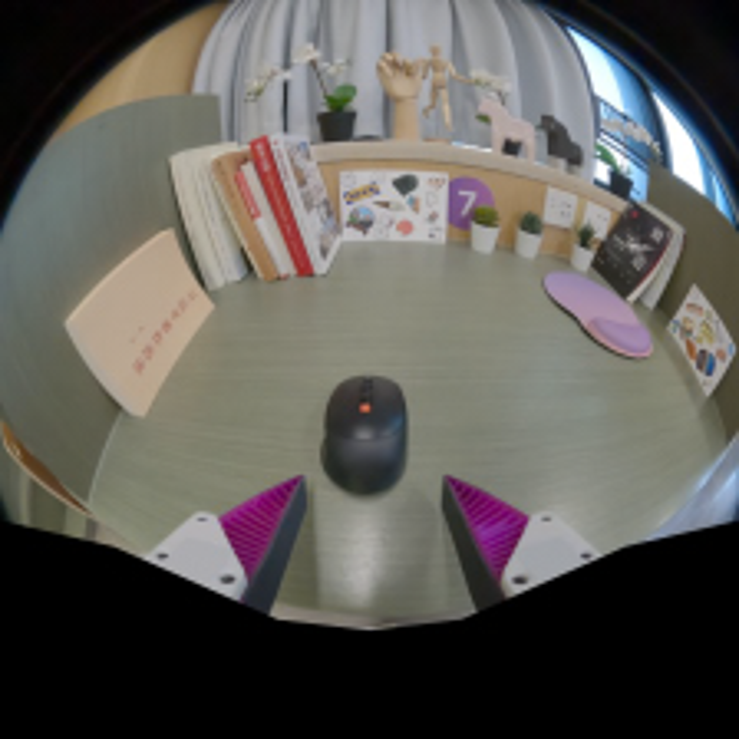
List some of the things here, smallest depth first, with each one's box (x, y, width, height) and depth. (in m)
1. black computer mouse: [323, 376, 86, 116], 0.209 m
2. red book: [251, 135, 62, 142], 0.310 m
3. white book: [168, 152, 56, 138], 0.325 m
4. white book: [271, 135, 69, 139], 0.342 m
5. white book: [241, 162, 56, 115], 0.378 m
6. white book: [198, 152, 49, 132], 0.402 m
7. small potted plant: [571, 221, 23, 50], 0.458 m
8. small potted plant: [515, 211, 29, 50], 0.466 m
9. small potted plant: [472, 205, 26, 49], 0.467 m
10. sticker sheet: [340, 172, 109, 72], 0.501 m

